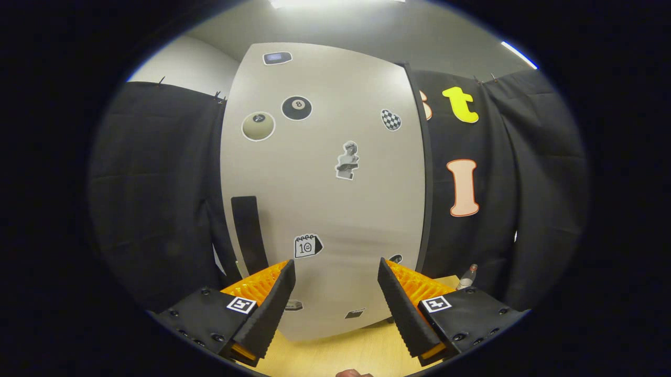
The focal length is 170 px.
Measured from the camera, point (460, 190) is 667 millimeters away.
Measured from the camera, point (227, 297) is 64 millimeters away.
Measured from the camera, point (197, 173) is 560 millimeters away.
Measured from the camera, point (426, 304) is 65 millimeters away.
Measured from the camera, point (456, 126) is 645 millimeters away.
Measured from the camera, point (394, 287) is 100 millimeters away.
